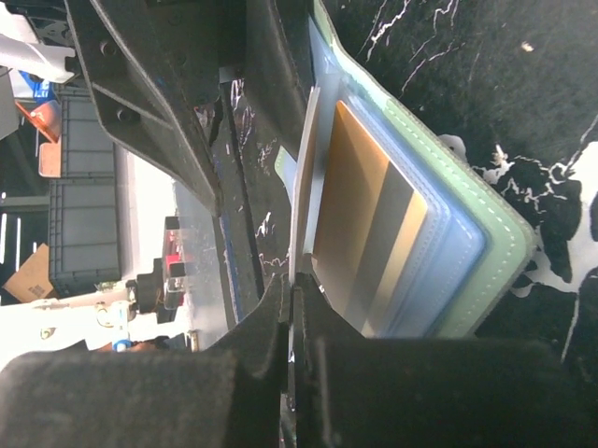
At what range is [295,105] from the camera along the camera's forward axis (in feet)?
0.541

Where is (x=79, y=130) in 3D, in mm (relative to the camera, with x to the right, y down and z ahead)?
(-1377, -590, 2537)

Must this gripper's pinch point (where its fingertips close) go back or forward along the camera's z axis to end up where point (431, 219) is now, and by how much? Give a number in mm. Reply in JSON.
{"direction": "back", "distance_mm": 46}

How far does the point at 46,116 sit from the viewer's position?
8.258ft

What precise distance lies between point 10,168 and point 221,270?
2816 mm

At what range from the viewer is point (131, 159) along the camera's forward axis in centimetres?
254.7

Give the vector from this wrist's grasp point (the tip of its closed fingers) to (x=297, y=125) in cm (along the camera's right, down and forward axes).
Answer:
(0.1, -6.2, 2.0)

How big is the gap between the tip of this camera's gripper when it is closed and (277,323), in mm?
57

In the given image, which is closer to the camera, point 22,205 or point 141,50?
point 141,50

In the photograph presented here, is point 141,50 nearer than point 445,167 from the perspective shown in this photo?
No

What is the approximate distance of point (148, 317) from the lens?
1.177 meters

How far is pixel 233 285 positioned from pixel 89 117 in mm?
2642

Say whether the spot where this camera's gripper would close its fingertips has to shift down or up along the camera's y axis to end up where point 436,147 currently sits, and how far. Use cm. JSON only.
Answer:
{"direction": "up", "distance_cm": 4.0}

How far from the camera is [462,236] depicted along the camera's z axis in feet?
0.308

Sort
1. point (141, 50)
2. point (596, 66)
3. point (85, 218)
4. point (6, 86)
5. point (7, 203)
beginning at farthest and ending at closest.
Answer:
point (7, 203)
point (85, 218)
point (6, 86)
point (141, 50)
point (596, 66)

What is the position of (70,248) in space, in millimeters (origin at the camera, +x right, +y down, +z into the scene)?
(-1242, 135, 2189)

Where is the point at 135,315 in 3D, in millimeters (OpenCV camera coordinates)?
(-456, 258, 1128)

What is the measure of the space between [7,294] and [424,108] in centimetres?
282.7

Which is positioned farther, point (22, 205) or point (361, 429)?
point (22, 205)

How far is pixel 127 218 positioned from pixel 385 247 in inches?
97.27

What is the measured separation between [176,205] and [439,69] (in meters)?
0.852

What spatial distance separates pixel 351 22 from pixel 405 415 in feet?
0.558

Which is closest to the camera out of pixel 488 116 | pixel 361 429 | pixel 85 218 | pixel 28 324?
pixel 361 429

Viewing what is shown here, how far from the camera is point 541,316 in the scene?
0.095m

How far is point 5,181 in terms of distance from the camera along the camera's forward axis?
2.556m

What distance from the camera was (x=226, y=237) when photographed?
0.420 meters

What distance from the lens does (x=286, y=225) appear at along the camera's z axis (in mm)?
256
